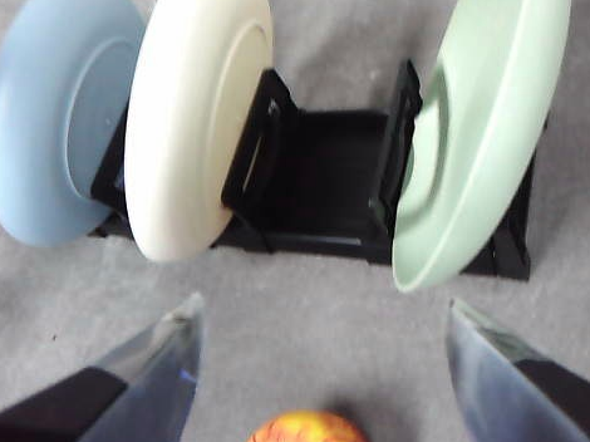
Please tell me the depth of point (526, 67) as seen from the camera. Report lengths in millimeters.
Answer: 190mm.
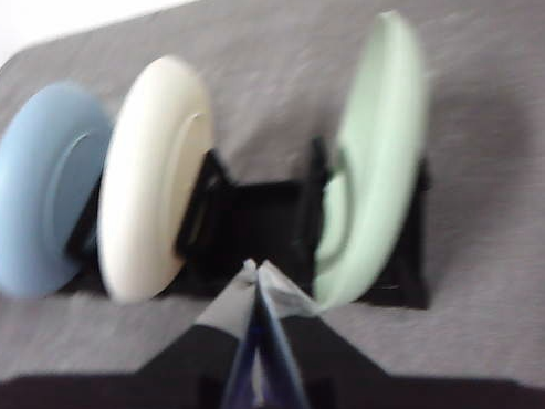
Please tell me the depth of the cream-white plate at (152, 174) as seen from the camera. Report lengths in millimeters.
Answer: 320mm.
